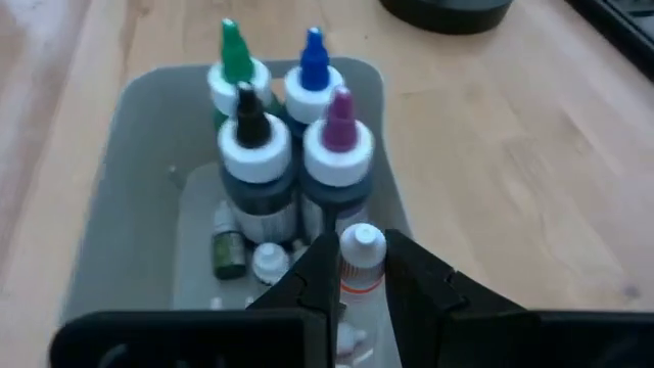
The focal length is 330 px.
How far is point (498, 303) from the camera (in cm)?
6.1
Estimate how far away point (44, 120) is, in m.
0.257
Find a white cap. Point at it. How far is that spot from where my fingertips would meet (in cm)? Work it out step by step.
Where the fingertips would meet: pixel (360, 242), depth: about 10.9 cm
White cap: pixel (258, 165), depth: about 13.4 cm
Forward = object depth - fingertip depth = 13.4 - 10.9 = 2.5 cm
Right of the fingertips: about -3.9 cm
Down from the fingertips: about -2.7 cm
Total distance = sqrt(forward^2 + right^2 + down^2) = sqrt(2.5^2 + (-3.9)^2 + (-2.7)^2) = 5.4 cm
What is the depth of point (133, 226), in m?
0.163
